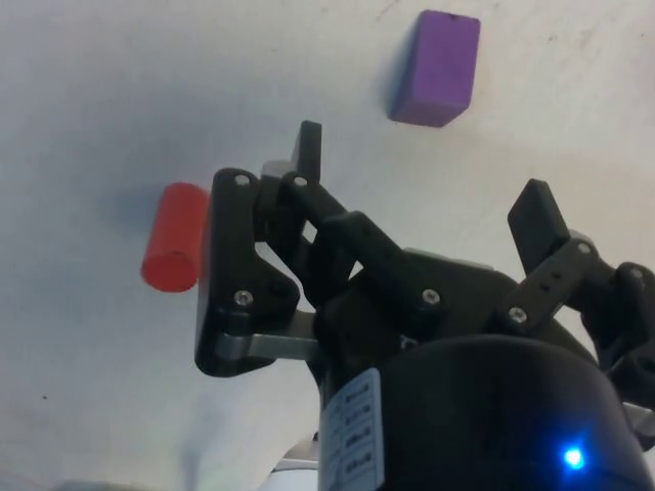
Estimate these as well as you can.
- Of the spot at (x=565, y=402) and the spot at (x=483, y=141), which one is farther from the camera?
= spot at (x=483, y=141)
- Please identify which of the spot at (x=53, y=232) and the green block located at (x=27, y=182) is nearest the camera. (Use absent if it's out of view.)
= absent
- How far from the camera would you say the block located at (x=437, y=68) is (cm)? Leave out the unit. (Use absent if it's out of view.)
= 28.8
